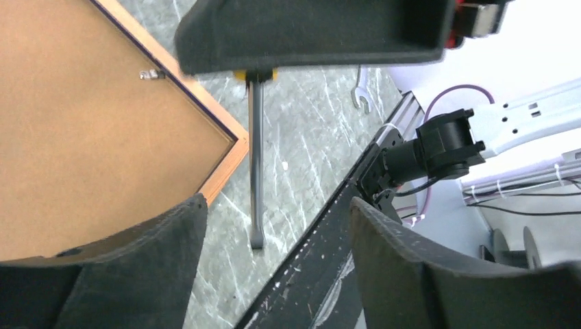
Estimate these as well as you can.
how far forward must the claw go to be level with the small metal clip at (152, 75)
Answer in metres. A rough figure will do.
0.15 metres
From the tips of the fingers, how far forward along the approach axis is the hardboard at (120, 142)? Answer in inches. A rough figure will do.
3 inches
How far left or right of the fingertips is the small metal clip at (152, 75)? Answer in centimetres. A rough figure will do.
left by 12 centimetres
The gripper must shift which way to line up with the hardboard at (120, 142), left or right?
left
